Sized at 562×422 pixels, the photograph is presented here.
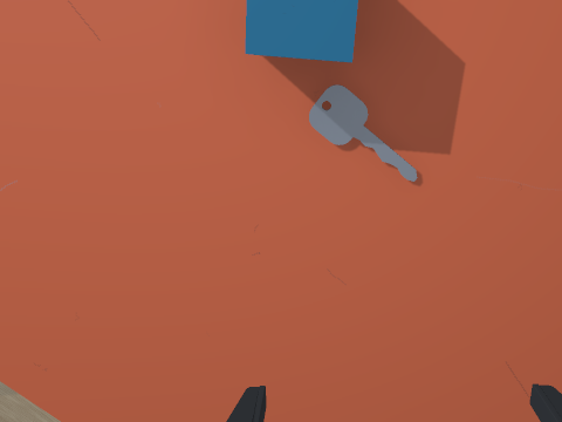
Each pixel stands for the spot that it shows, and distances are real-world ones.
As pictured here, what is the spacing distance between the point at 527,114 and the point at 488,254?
6.5 centimetres

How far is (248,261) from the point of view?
0.22 meters

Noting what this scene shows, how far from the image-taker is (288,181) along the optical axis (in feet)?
0.68

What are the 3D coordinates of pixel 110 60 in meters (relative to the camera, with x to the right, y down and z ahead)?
(-0.072, -0.064, 0.202)

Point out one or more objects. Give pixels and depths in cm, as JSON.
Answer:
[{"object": "cube", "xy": [301, 28], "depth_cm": 15.4}, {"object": "key", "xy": [351, 126], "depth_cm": 19.5}]

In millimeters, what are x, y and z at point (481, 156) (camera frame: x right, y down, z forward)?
(88, -24, 195)

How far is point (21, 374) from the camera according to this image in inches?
10.18

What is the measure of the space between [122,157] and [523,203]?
7.18 inches

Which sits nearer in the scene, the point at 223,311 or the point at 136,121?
the point at 136,121

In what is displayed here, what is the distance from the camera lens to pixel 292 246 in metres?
0.22

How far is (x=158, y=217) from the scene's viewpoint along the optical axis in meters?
0.22

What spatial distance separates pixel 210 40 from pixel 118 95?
1.86 inches

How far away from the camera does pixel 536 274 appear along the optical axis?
0.21m

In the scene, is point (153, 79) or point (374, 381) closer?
point (153, 79)

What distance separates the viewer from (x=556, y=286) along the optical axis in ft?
0.69

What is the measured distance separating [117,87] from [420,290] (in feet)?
0.54

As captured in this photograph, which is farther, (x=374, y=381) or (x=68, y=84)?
(x=374, y=381)

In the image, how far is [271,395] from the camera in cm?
24.6
